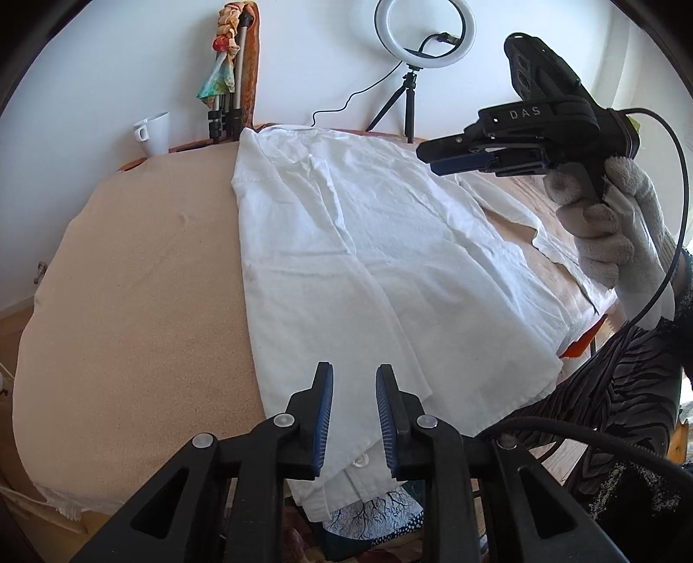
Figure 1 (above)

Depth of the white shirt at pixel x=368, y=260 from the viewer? 24.5 cm.
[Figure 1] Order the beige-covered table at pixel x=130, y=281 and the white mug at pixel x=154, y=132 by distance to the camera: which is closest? The beige-covered table.
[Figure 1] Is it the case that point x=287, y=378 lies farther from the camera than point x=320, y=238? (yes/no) No.
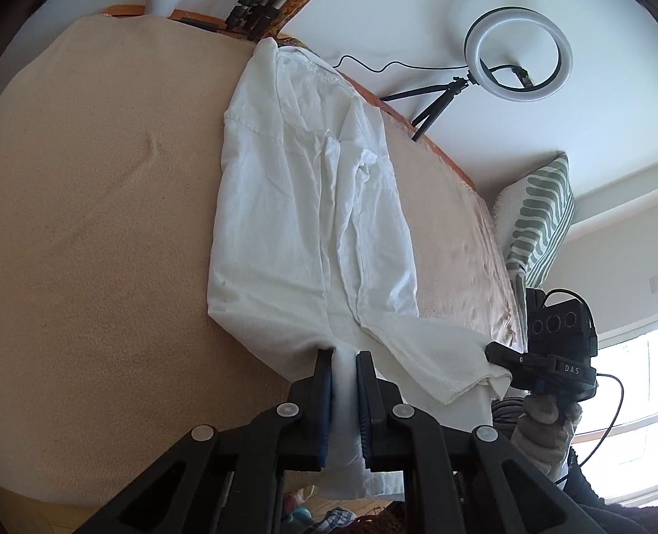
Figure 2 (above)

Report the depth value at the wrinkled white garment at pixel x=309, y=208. 25.3 cm.
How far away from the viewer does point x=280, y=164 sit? 24.8 cm.
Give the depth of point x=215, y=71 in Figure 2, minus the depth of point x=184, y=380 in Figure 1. 10.4 cm.
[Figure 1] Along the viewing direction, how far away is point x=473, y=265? 24.4 cm.
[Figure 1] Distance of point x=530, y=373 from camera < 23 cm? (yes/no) Yes.
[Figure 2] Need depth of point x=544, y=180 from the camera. 73.7 cm.
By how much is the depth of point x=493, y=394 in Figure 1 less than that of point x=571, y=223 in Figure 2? 84.8 cm.
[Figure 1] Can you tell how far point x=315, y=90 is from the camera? 48.8 cm.
